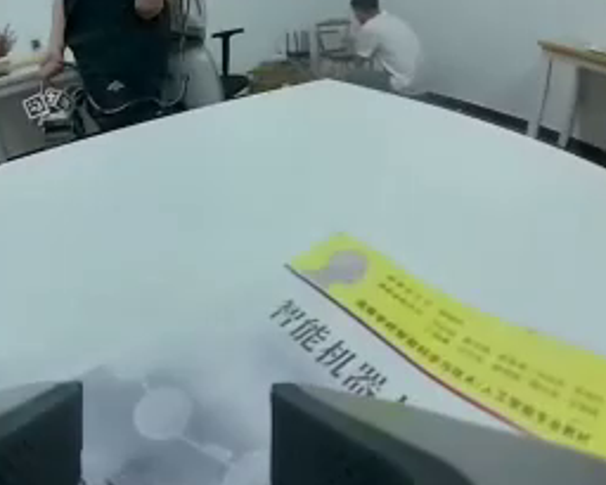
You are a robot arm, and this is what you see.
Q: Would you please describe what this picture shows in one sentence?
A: A gripper's dark jaws are over a white table with a yellow and white book bearing Chinese text, while two people and some furniture can be seen in the room behind.
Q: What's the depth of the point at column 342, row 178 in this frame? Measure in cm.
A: 32.4
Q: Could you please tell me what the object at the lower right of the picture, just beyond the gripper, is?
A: A book
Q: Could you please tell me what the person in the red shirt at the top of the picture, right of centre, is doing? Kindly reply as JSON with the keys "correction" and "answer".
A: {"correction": "The person there is wearing a white shirt, not a red one.", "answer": "They appear to be sitting or crouching, facing away from the camera."}
